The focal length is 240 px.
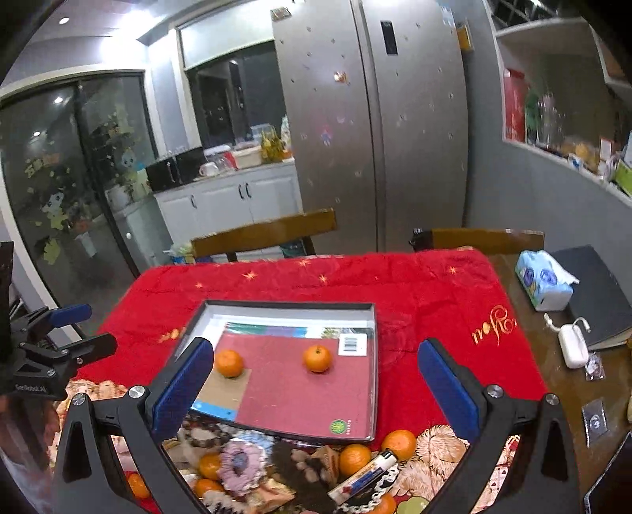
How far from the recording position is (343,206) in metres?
1.24

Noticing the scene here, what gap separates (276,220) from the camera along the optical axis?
0.79 meters

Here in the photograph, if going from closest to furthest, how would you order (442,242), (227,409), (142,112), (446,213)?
(227,409) → (442,242) → (446,213) → (142,112)

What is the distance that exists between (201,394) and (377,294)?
346 millimetres

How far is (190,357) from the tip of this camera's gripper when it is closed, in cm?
6.8

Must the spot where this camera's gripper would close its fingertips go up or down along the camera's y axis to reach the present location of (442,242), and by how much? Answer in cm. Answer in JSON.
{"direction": "up", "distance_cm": 10.6}

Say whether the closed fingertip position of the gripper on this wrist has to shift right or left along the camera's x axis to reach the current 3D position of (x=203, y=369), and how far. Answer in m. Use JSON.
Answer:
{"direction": "left", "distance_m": 0.052}

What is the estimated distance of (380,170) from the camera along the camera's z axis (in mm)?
1099

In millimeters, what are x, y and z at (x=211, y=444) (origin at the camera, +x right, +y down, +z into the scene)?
(-117, 199, 203)

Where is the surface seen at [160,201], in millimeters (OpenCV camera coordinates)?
(-1344, -585, 1747)

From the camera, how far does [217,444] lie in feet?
0.68

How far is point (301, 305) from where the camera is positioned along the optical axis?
1.296 feet

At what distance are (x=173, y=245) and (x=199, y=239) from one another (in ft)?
5.29

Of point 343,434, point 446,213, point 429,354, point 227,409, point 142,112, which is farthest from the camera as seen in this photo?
point 142,112

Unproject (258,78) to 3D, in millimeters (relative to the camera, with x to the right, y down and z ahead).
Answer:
(-461, -1545, 1503)

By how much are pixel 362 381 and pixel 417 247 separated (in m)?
0.42

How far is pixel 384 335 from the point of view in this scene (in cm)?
35.6

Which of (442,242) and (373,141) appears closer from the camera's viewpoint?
(442,242)

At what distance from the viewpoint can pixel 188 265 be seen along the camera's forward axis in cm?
63.3

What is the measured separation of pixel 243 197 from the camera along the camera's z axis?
1.69m

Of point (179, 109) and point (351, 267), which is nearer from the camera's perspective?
point (351, 267)

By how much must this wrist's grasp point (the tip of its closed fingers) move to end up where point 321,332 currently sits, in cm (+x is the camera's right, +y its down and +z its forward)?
(0.9, 6.4, 24.8)

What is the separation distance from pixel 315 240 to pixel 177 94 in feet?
6.17

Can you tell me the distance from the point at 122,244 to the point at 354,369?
6.526ft

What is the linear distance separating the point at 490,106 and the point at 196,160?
2.06 metres

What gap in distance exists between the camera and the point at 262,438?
0.730ft
